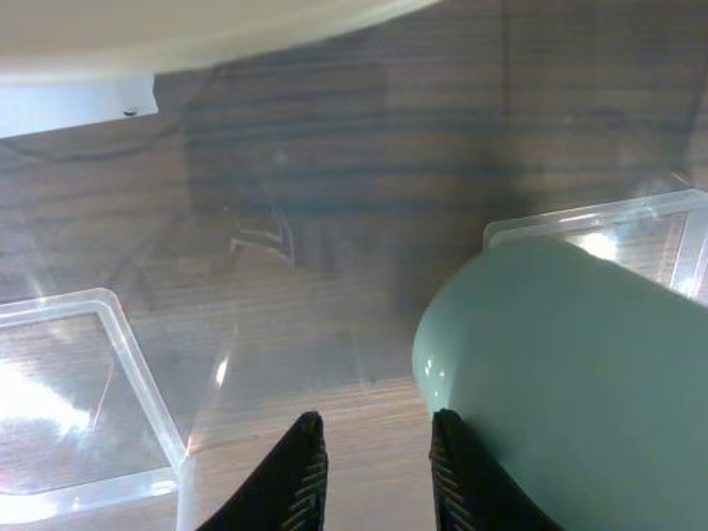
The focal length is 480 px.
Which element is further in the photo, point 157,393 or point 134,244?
point 157,393

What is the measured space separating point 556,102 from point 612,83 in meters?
0.016

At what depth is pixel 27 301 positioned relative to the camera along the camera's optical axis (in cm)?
13.0

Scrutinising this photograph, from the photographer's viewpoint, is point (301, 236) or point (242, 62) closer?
point (242, 62)

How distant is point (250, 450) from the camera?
0.168 metres

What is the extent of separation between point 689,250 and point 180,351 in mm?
164

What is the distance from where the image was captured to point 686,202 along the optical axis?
0.463 ft

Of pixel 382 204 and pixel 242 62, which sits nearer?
pixel 242 62

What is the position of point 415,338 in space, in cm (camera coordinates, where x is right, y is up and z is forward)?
(2.0, -2.3, 15.3)

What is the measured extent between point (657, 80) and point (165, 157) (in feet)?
0.419

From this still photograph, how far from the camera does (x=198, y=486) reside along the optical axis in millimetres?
173

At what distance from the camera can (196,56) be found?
0.107 meters

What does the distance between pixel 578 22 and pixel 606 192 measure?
0.048m

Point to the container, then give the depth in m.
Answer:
(43, 376), 0.142 m

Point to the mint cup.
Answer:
(618, 398)

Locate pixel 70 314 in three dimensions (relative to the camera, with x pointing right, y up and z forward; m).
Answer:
(-0.077, -0.013, 0.134)

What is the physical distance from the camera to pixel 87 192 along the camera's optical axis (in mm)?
119

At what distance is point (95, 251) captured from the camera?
0.126m

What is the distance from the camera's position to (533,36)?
0.371 feet
